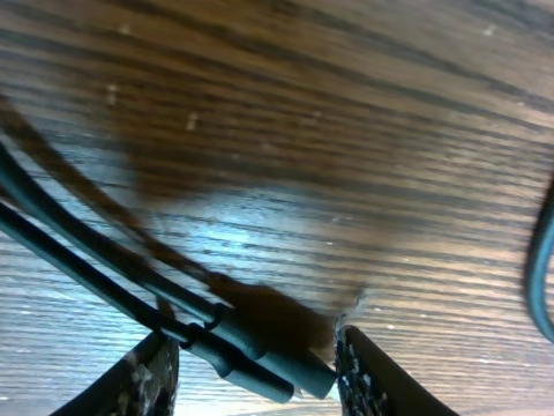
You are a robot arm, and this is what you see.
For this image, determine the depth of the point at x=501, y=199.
It's 8.2 cm away.
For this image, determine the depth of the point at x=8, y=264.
It's 7.4 cm away.
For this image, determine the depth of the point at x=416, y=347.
It's 11.5 cm away.
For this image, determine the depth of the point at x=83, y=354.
It's 9.5 cm away.
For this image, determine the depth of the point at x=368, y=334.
It's 10.7 cm away.
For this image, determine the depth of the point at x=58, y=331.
It's 8.8 cm away.
